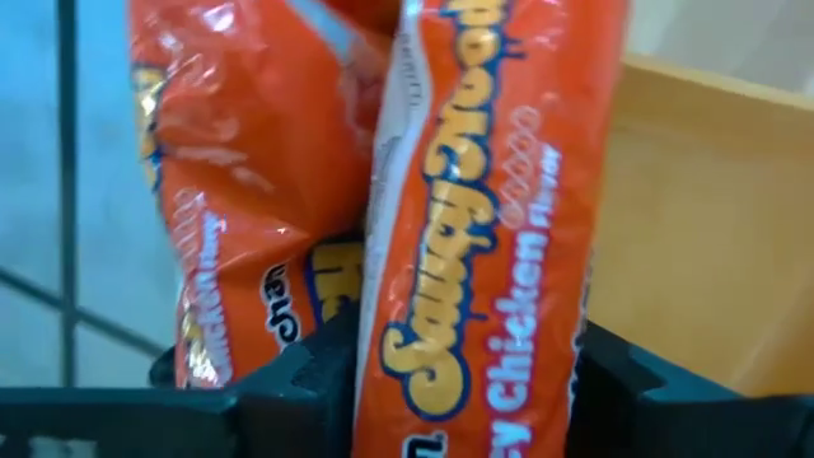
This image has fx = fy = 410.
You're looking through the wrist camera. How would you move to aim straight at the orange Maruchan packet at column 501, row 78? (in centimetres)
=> Right by 0.4 centimeters, then up by 5.6 centimeters
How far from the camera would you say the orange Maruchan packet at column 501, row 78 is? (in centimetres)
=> 6.2 centimeters
